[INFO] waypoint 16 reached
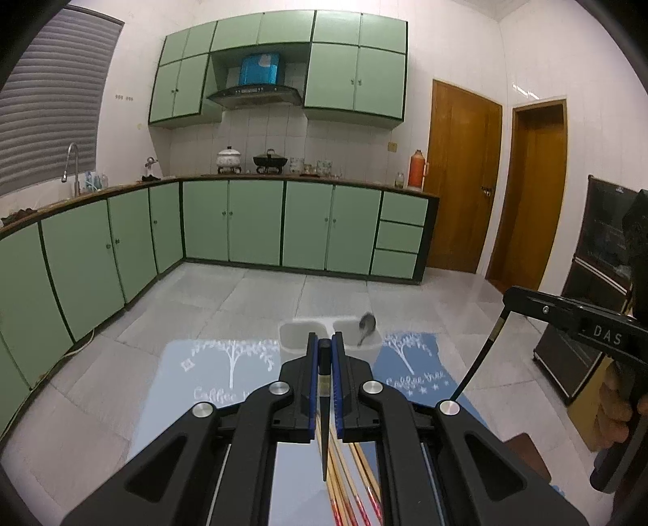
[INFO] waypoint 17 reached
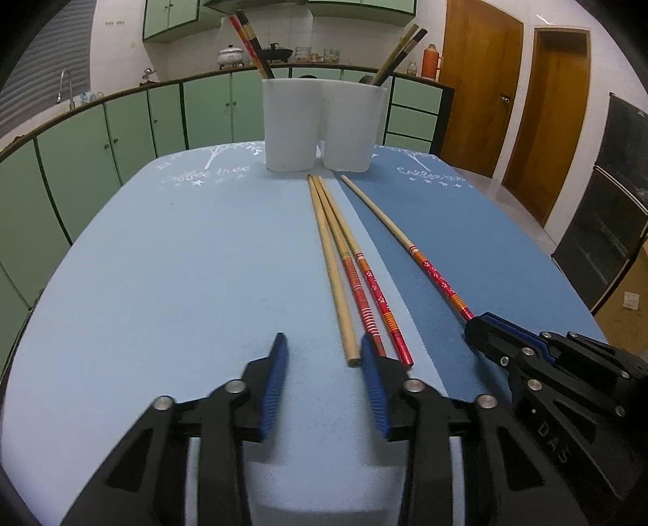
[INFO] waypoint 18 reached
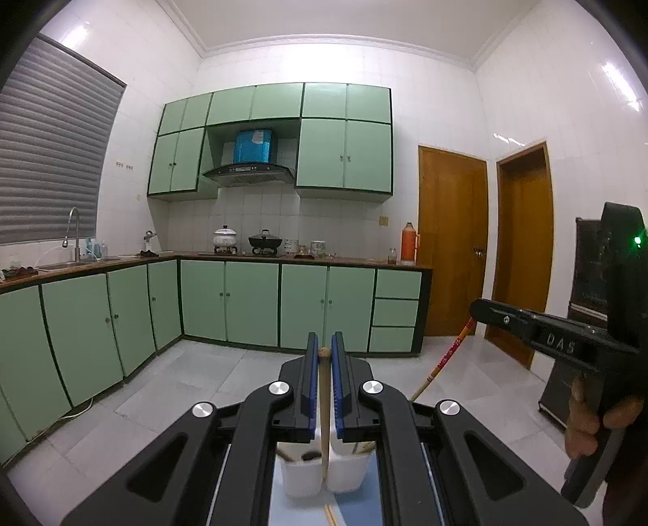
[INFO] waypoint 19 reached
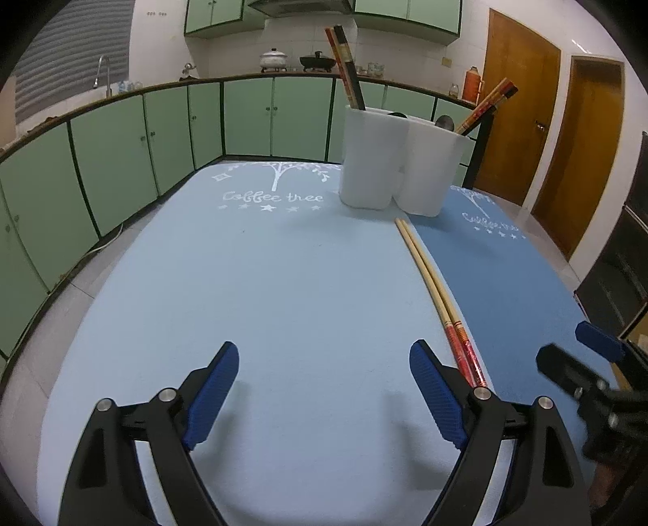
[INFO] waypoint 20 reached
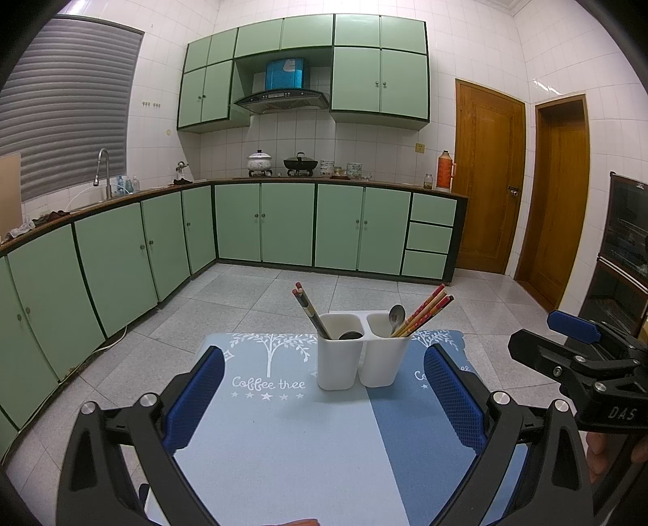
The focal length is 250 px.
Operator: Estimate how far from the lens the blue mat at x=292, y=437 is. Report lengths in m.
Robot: 0.31 m
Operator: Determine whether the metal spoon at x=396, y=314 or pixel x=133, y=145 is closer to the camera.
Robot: The metal spoon at x=396, y=314
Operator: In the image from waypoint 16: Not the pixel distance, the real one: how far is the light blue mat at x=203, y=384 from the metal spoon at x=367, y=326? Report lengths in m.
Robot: 0.30 m
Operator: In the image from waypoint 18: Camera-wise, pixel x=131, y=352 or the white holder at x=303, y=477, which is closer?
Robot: The white holder at x=303, y=477
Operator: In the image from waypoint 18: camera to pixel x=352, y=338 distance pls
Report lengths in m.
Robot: 1.95 m
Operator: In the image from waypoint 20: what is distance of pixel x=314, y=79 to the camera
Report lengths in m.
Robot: 1.90 m
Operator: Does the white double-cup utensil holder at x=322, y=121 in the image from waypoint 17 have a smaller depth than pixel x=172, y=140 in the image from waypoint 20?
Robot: Yes
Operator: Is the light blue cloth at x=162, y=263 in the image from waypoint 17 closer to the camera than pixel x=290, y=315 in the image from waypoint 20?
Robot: Yes
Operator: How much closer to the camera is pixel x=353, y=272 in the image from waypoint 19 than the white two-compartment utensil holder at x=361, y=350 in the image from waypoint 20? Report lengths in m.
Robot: 0.16 m
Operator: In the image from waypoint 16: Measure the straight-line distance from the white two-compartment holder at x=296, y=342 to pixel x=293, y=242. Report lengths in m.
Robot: 1.65 m
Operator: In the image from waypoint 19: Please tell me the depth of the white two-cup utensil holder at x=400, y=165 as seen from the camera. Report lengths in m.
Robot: 0.27 m
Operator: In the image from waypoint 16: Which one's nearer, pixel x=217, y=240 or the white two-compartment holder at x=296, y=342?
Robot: The white two-compartment holder at x=296, y=342
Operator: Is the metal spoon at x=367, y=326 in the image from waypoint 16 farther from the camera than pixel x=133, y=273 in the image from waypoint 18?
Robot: No
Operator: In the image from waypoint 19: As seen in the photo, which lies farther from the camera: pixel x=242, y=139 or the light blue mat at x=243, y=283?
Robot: Pixel x=242, y=139
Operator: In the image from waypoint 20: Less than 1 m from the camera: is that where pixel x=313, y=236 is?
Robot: No
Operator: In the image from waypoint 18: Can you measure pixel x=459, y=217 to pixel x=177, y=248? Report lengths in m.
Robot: 3.11 m
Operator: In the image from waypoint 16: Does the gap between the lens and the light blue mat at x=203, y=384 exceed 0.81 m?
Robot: No
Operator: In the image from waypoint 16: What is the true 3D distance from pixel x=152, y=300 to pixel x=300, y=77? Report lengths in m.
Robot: 2.34 m
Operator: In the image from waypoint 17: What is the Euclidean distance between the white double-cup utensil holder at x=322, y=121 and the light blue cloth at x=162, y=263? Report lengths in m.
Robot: 0.24 m
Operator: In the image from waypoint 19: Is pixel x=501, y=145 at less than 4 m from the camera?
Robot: Yes
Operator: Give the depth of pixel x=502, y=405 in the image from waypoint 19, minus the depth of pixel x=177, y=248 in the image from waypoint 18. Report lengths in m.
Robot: -2.38 m
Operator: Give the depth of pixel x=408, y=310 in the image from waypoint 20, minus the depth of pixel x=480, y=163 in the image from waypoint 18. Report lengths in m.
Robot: -0.61 m
